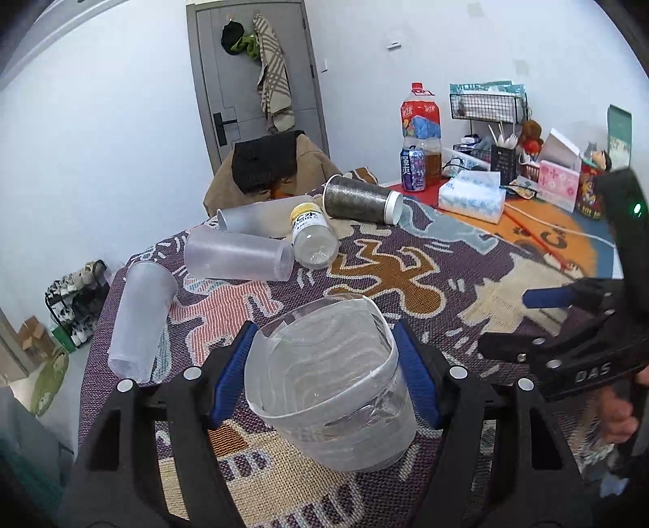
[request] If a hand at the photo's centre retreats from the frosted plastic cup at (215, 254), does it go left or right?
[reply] right
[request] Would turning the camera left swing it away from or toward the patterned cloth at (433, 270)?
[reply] away from
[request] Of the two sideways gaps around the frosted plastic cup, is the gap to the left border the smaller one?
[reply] yes
